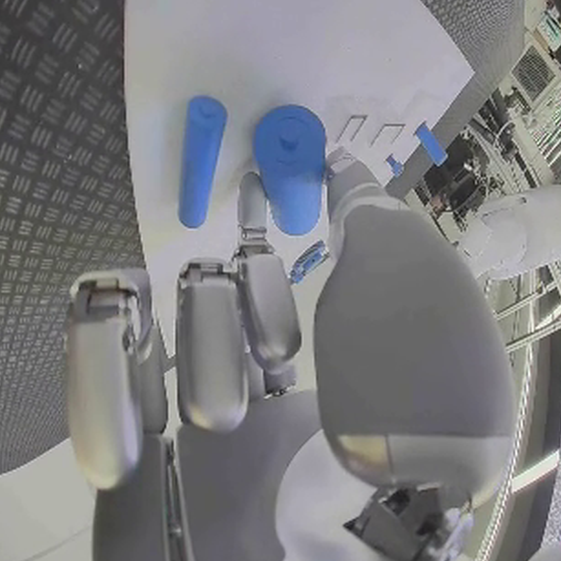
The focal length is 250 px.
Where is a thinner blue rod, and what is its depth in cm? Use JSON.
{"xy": [198, 159], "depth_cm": 8.4}
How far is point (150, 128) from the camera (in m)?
0.08
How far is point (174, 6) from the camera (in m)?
0.05
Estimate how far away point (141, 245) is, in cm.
12.3
